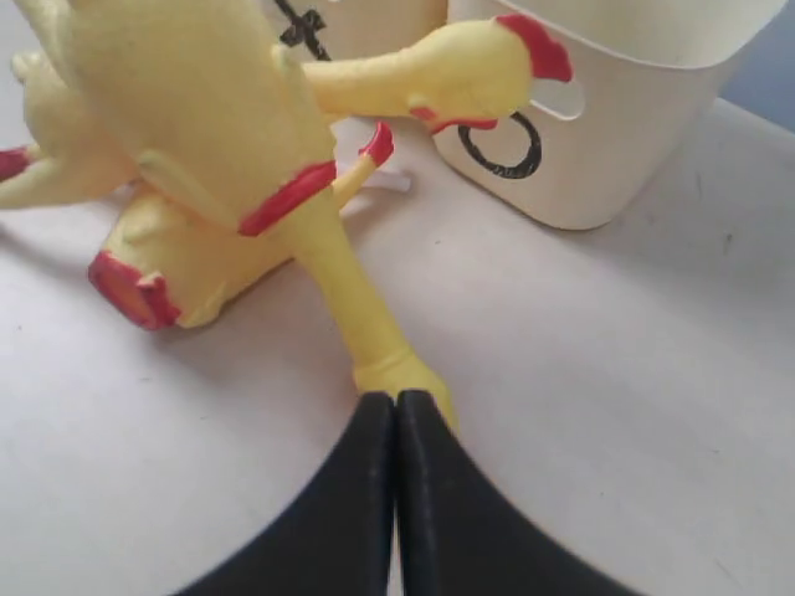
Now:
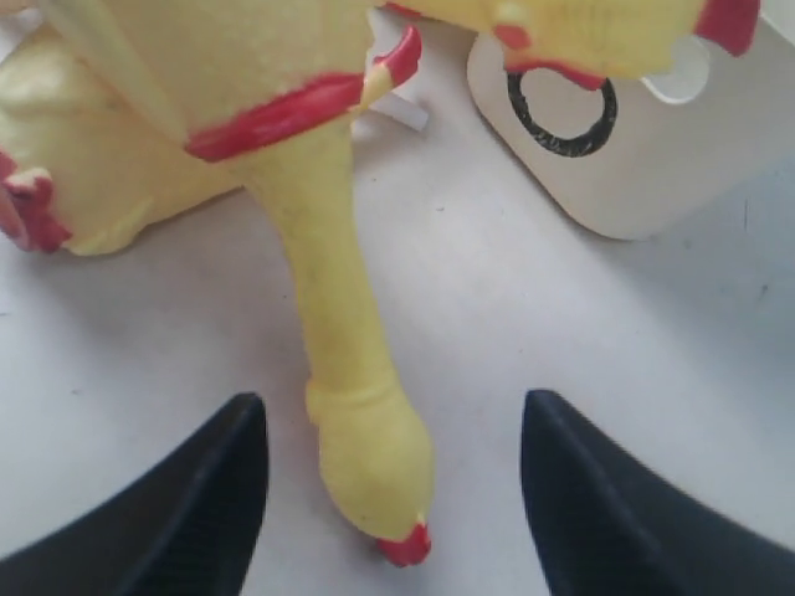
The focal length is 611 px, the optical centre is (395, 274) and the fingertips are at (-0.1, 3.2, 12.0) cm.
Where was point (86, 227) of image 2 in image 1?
[189, 306]
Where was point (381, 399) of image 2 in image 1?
[401, 361]
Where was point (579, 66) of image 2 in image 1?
[473, 118]
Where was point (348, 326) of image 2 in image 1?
[366, 318]
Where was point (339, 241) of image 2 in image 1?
[344, 263]
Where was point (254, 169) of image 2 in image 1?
[280, 233]
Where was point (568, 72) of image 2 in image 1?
[468, 122]
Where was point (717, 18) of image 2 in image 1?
[545, 63]
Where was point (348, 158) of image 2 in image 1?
[337, 212]
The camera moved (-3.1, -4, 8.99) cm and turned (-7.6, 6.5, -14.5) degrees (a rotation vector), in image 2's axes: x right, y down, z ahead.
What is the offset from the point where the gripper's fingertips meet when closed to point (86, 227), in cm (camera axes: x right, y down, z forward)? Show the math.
Match in image 1: (189, 306)
Lens distortion: small
With the camera's turn undone = (189, 306) rotated by (7.6, -6.5, 14.5) degrees = (116, 161)
Disparity in y = 161 − 227 = -66 px
Pixels from centre = 161 − 274 = -113 px
Depth = (focal length × move down − pixels from centre × move ahead) / disparity = (611 × (-4) − (-113) × 8.99) / (-66) = (-2444 − (-1015.87)) / (-66) = -1428.13 / (-66) = 21.6 cm
Right of the camera = (x − centre x) × depth / focal length = (86 − 395) × 21.6 / 611 = -10.9 cm
Down from the camera = (y − centre y) × depth / focal length = (227 − 274) × 21.6 / 611 = -1.7 cm
Offset = (right, down, depth) − fingertips = (-10.9, -1.7, 21.6) − (-0.1, 3.2, 12.0) = (-10.8, -4.9, 9.6) cm
Between the fingers? no
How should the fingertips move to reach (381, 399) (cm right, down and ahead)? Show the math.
Match in image 1: (401, 361)
Lens distortion: small
With the camera's turn undone = (401, 361) rotated by (7.6, -6.5, 14.5) degrees = (321, 270)
Disparity in y = 270 − 399 = -129 px
Pixels from centre = 270 − 274 = -4 px
Depth = (focal length × move down − pixels from centre × move ahead) / disparity = (611 × (-4) − (-4) × 8.99) / (-129) = (-2444 − (-35.96)) / (-129) = -2408.04 / (-129) = 18.7 cm
Right of the camera = (x − centre x) × depth / focal length = (381 − 395) × 18.7 / 611 = -0.4 cm
Down from the camera = (y − centre y) × depth / focal length = (399 − 274) × 18.7 / 611 = 3.8 cm
Offset = (right, down, depth) − fingertips = (-0.4, 3.8, 18.7) − (-0.1, 3.2, 12.0) = (-0.3, 0.6, 6.7) cm
Between the fingers? no
